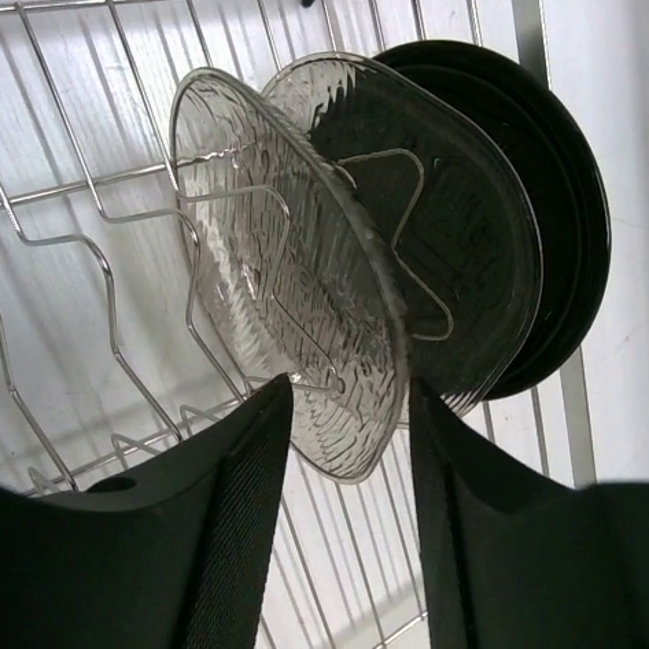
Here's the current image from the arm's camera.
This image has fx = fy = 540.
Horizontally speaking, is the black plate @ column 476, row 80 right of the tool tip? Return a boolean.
True
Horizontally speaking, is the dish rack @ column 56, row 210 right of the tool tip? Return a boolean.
False
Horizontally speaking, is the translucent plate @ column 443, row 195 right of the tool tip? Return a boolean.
True
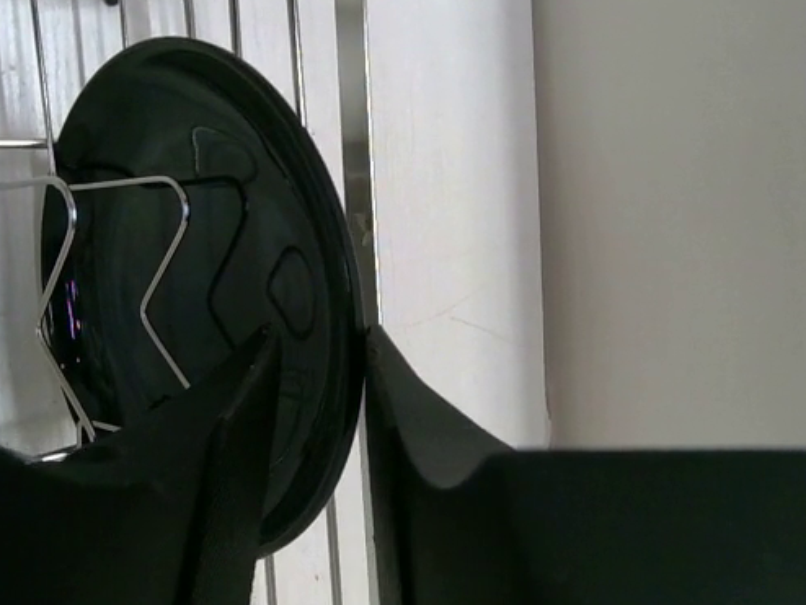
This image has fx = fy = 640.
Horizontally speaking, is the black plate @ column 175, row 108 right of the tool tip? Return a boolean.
False
